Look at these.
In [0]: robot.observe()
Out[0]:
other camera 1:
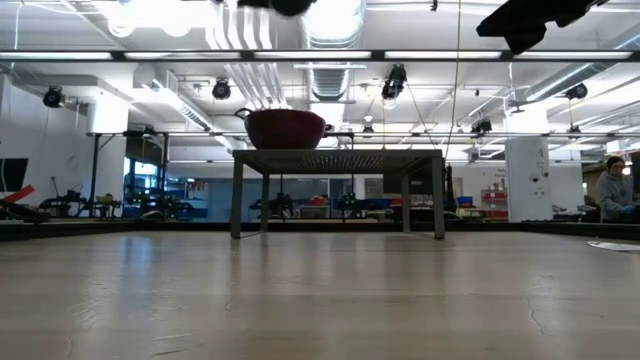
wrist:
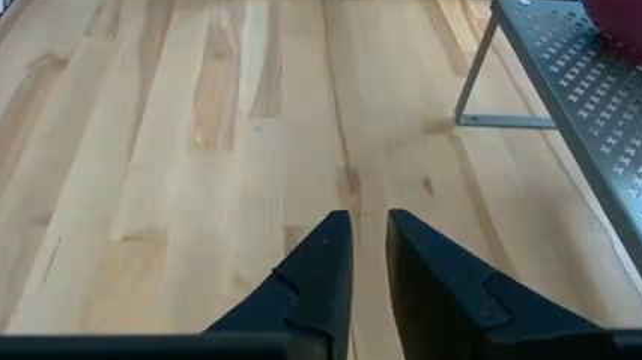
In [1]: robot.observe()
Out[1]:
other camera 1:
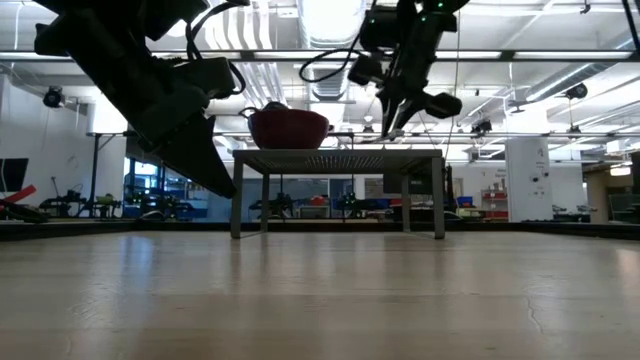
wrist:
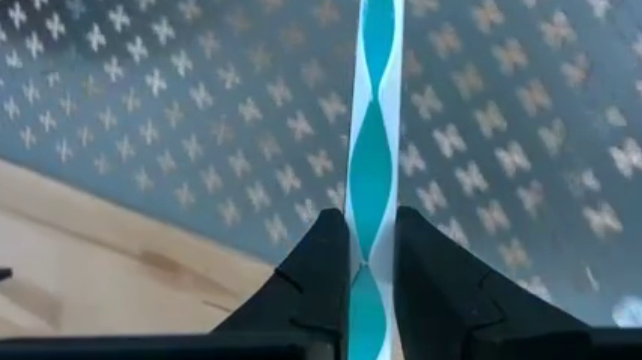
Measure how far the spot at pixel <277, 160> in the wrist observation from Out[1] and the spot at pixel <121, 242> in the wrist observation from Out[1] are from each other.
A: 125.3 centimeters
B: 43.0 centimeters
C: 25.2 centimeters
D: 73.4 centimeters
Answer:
C
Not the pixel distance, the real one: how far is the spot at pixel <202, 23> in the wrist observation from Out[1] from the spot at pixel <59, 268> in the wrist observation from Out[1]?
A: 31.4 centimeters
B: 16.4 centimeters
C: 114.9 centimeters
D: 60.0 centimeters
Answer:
A
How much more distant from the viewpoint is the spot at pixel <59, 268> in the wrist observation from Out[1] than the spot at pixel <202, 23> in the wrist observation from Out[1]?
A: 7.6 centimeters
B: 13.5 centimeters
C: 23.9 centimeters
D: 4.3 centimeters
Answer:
C
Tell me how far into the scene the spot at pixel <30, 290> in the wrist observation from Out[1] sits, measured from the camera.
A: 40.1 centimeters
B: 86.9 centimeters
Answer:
A
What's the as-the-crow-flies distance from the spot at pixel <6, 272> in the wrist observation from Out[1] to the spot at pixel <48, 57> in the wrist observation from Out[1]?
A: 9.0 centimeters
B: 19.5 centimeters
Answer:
B
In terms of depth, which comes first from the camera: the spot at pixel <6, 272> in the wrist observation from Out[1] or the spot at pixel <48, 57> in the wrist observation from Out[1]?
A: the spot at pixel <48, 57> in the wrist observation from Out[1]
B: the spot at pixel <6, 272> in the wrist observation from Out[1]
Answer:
A
